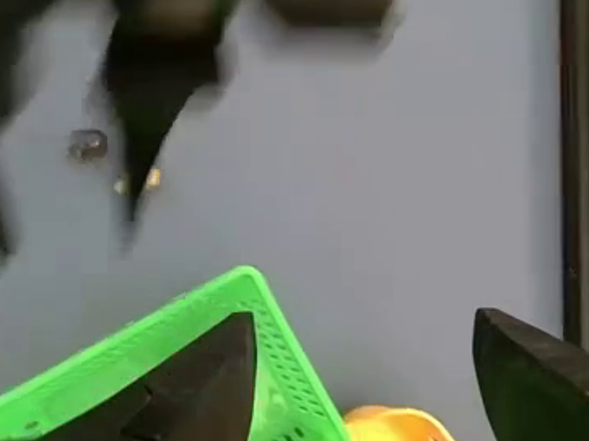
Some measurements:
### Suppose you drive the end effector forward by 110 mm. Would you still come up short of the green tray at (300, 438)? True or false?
true

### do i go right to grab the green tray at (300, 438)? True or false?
false

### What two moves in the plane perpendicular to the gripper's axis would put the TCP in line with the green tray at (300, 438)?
left: 18 mm, then down: 152 mm

